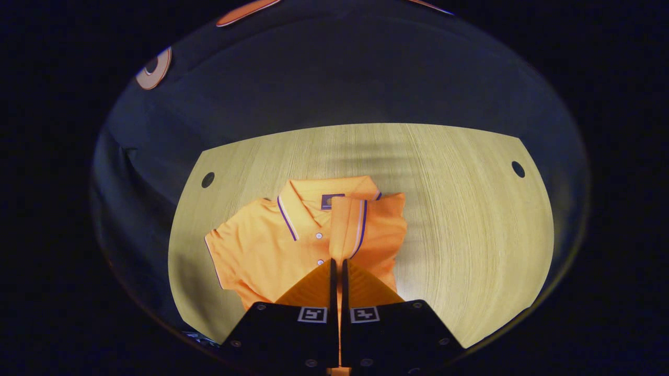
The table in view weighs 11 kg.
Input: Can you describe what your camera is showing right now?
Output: An orange polo shirt with striped trim lies partly folded on a pale wooden table, with my gripper's jaws in front of it.
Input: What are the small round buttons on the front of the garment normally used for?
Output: Fastening the neck opening
Input: The shirt near (272,245) or the sleeve near (347,230), which one's closer?
Output: Should be the sleeve.
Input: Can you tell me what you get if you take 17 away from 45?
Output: Taking 17 away from 45 leaves 28.
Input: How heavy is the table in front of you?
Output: The table weighs 11 kg.
Input: Tell which is farther away: the spot at pixel (245,201) or the spot at pixel (385,272).
Output: The spot at pixel (245,201), it's more distant.
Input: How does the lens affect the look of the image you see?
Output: The wide-angle lens curves the table's edges and leaves a dark border around the view.
Input: Can you tell if the table near (471,235) is more than 42 centimetres away from the camera? (Y/N)
Output: N
